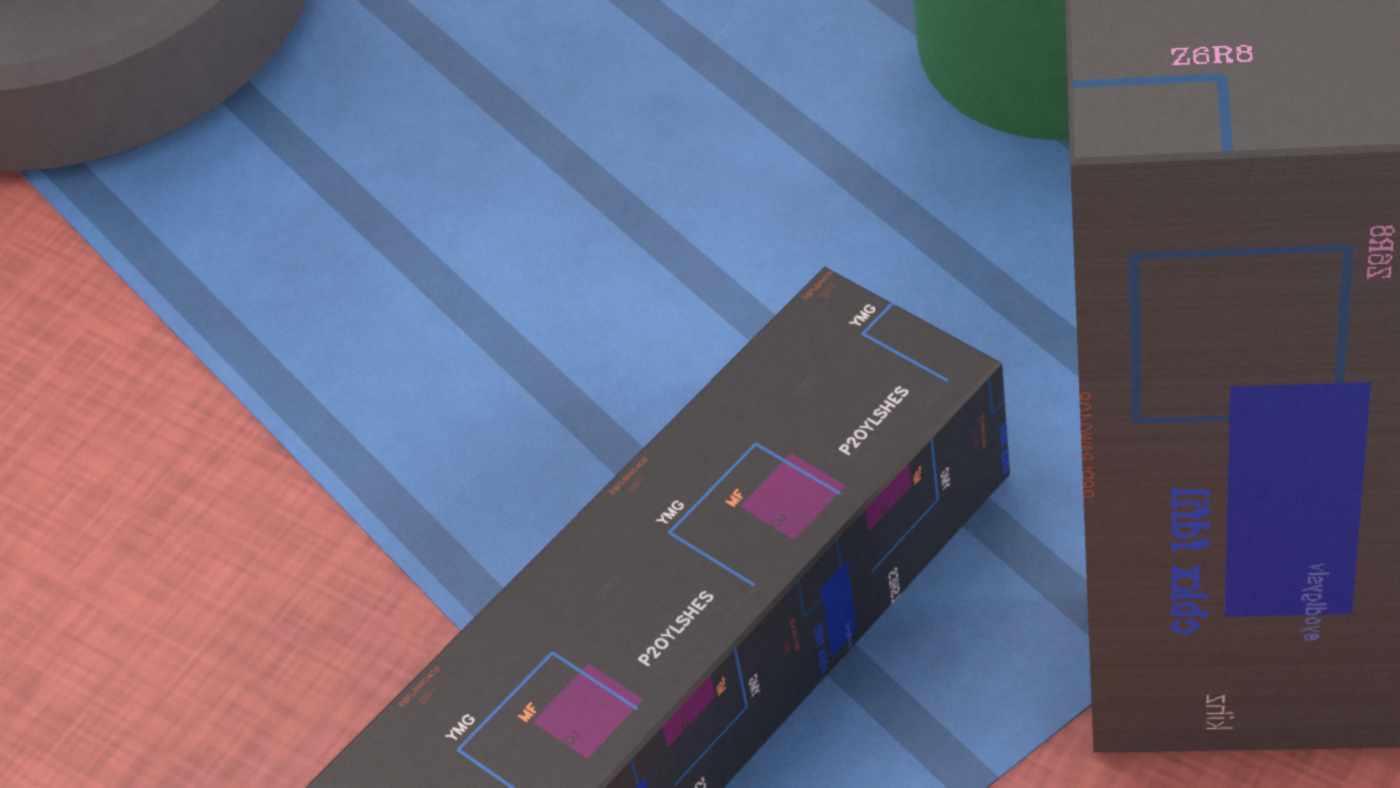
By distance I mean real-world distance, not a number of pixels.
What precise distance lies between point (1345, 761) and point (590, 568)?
0.149 m

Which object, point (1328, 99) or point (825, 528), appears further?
point (825, 528)

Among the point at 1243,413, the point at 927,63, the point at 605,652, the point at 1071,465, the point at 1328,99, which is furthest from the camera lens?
the point at 927,63

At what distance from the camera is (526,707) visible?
1.815 ft

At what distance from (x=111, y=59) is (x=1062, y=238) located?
0.223 m

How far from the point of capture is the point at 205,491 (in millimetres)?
646

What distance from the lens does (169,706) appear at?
611 mm

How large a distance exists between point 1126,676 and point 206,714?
0.189 metres

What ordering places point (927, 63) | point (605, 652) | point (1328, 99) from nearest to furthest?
1. point (1328, 99)
2. point (605, 652)
3. point (927, 63)

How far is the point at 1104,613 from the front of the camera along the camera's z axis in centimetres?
53.8

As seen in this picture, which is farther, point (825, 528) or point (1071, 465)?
point (1071, 465)

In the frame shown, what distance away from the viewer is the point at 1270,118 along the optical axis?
447mm

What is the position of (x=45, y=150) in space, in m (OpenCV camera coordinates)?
(-0.155, -0.058, 0.703)

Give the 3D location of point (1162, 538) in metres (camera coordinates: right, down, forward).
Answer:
(0.081, 0.025, 0.520)

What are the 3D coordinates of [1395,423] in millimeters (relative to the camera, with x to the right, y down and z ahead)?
(115, 5, 491)

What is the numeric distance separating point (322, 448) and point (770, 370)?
0.111 meters

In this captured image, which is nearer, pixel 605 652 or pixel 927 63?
pixel 605 652

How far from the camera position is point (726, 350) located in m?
0.652

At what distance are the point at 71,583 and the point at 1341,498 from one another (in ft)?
0.905

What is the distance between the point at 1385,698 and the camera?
1.821 feet

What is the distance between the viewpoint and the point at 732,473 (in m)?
0.582

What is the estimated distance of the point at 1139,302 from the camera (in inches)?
18.53

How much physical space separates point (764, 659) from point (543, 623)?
0.141ft
